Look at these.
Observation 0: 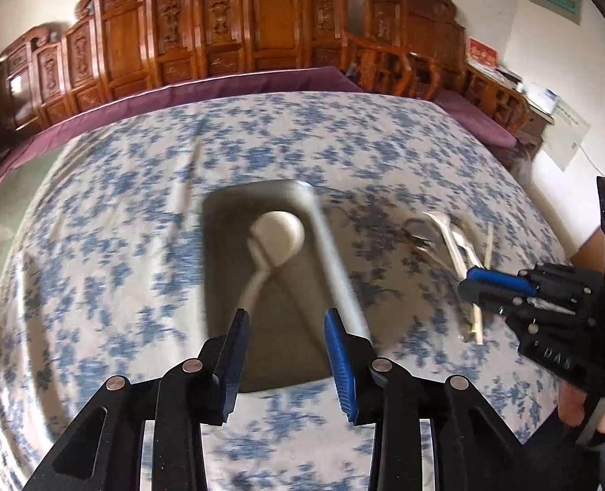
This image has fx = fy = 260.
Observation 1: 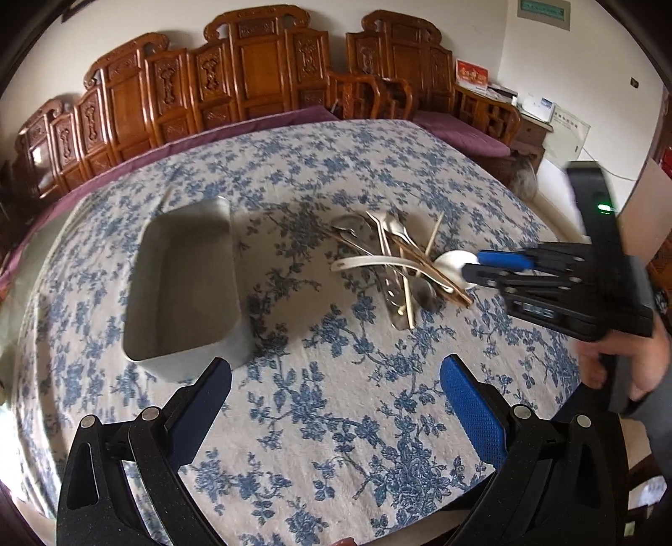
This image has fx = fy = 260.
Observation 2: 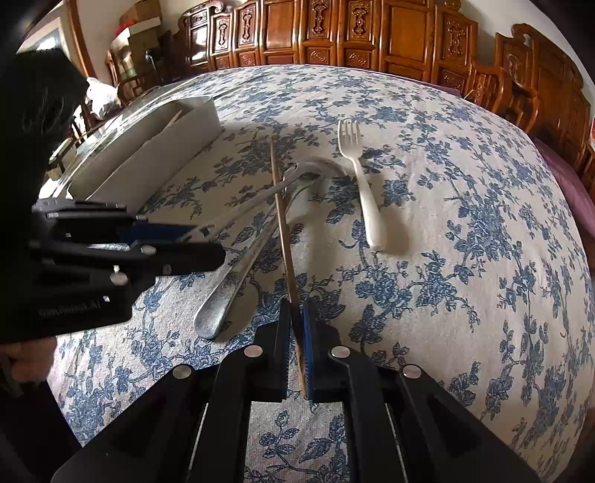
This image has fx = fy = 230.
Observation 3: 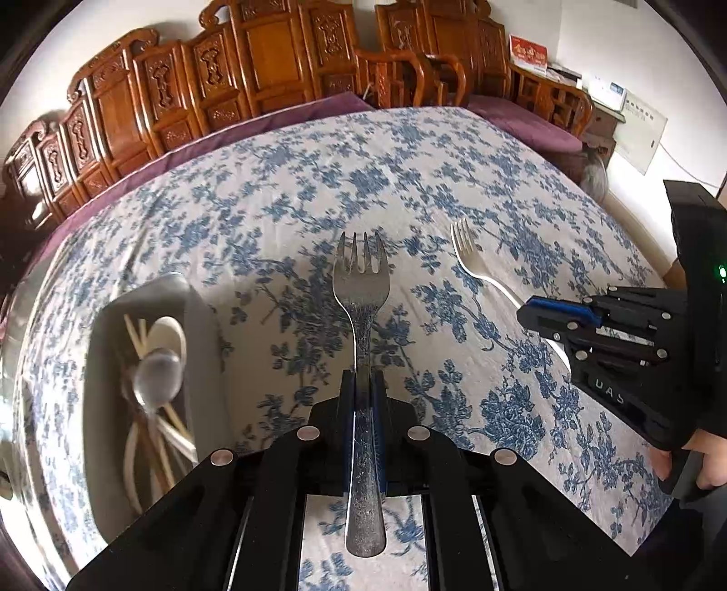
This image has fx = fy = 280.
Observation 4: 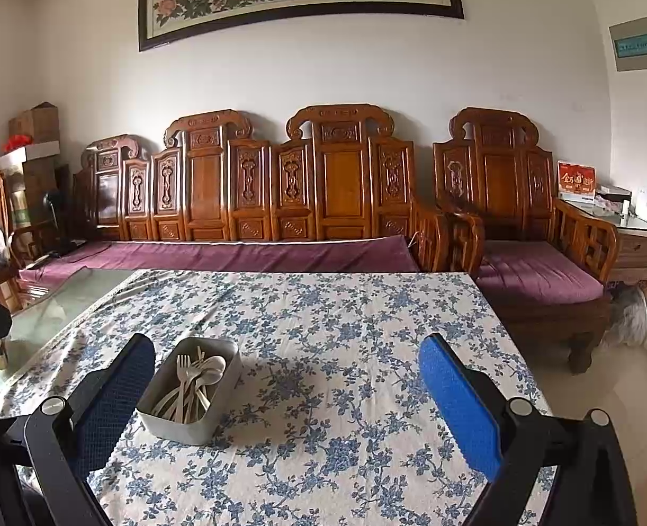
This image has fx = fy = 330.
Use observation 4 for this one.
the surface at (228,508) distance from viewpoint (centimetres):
31.2
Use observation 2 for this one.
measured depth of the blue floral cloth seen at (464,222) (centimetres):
15.5
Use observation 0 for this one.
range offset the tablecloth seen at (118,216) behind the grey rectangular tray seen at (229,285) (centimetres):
4.3
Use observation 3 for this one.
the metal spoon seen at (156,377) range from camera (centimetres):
16.4
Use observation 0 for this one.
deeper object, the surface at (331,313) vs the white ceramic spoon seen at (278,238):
white ceramic spoon seen at (278,238)
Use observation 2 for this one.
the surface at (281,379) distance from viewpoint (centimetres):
6.9
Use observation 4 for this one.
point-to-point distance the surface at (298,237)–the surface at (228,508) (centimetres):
134.1
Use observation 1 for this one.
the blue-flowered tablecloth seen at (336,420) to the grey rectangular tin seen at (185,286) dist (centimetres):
22.5
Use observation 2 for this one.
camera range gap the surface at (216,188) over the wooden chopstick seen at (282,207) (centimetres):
3.7
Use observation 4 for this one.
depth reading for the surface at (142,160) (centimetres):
160.6
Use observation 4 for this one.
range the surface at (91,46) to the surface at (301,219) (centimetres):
185.1
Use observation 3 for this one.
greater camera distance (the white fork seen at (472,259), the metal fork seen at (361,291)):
white fork
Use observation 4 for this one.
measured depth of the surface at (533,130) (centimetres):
134.2
